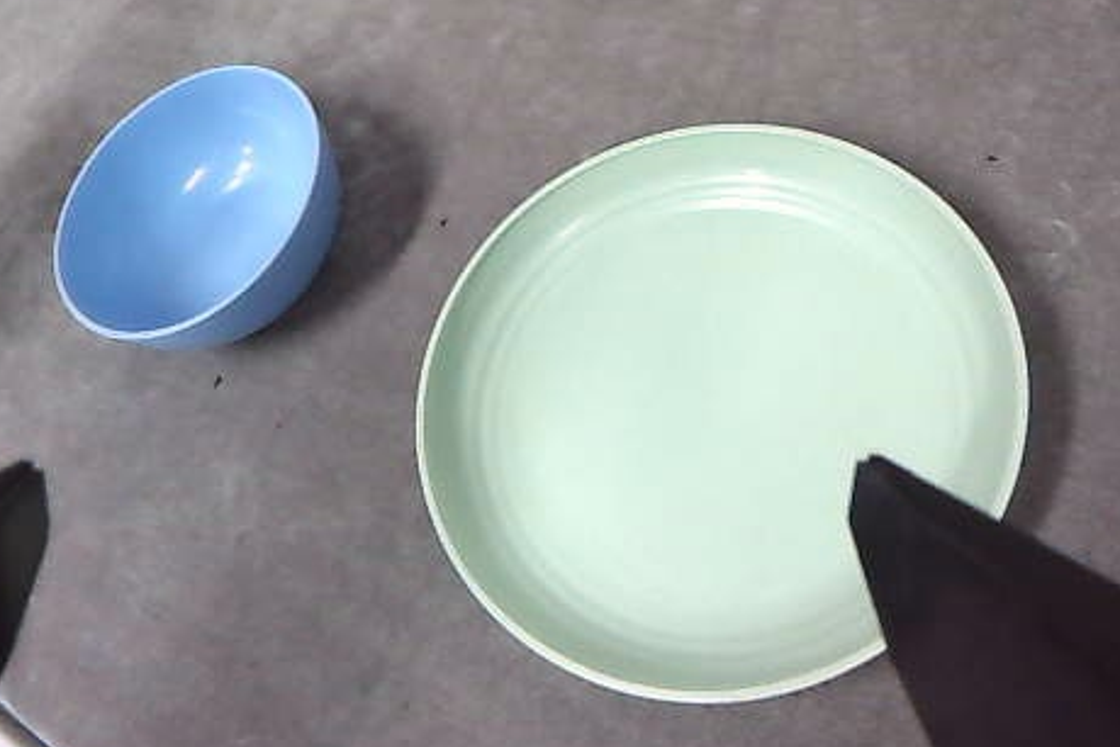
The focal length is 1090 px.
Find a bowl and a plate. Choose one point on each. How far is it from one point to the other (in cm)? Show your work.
Bowl: at (198, 242), depth ≈ 51.3 cm
Plate: at (721, 407), depth ≈ 37.3 cm
Gap across the image ≈ 21.7 cm
Depth gap = 51.3 − 37.3 = 14.0 cm
Distance = √(gap across the image² + depth gap²) = √(21.7² + 14.0²) = 25.8 cm
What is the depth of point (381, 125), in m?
0.513
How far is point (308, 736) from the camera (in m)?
0.385
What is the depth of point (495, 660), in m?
0.370
